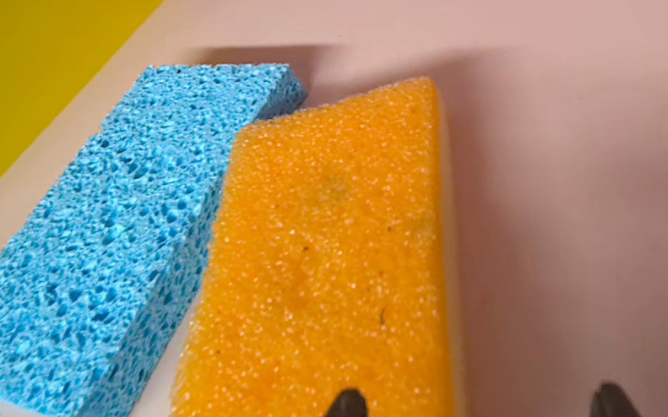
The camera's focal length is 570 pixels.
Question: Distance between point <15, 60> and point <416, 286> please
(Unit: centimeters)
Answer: 23 centimeters

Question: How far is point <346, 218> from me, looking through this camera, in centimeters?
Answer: 16 centimeters

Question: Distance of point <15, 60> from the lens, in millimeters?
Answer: 286 millimeters

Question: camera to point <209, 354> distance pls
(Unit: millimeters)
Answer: 156 millimeters

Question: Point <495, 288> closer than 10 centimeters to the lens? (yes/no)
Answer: No

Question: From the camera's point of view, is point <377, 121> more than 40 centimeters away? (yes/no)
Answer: No

